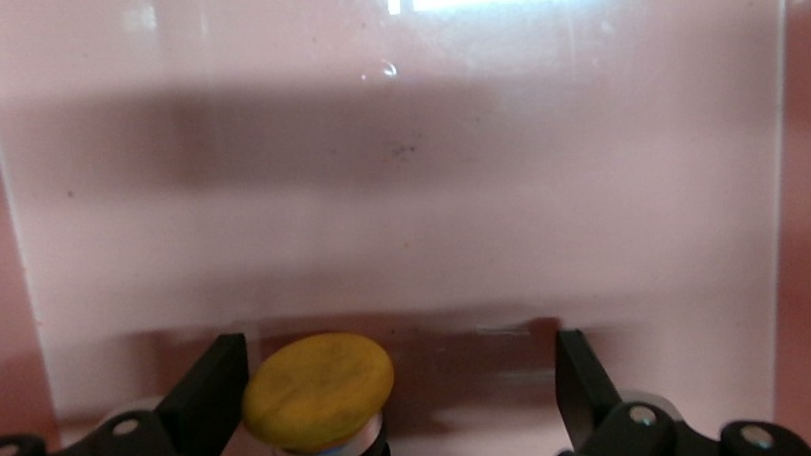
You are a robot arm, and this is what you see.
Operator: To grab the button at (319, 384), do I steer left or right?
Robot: left
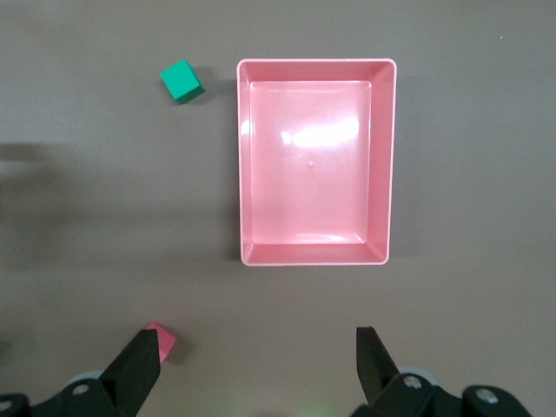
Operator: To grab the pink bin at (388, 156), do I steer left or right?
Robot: right
